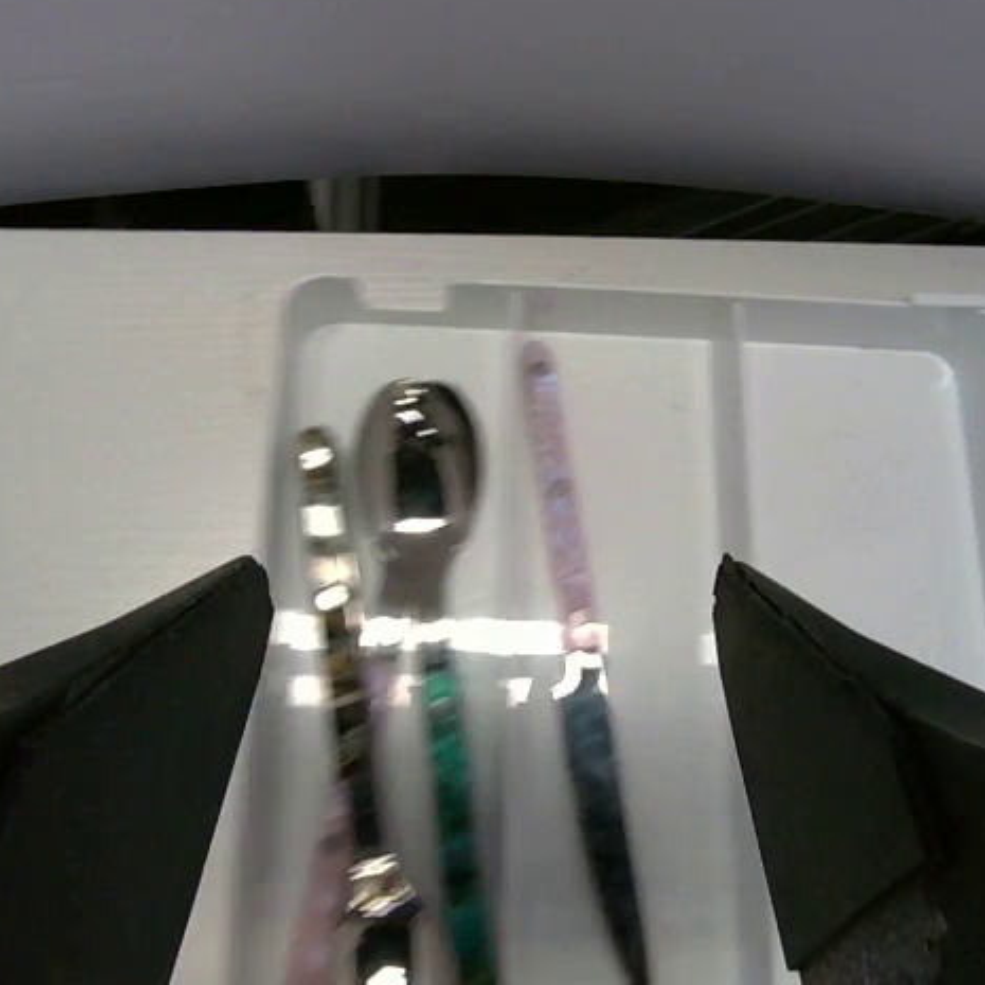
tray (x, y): 842,498
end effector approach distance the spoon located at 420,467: 0.097 m.
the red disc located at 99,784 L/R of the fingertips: No red disc visible.
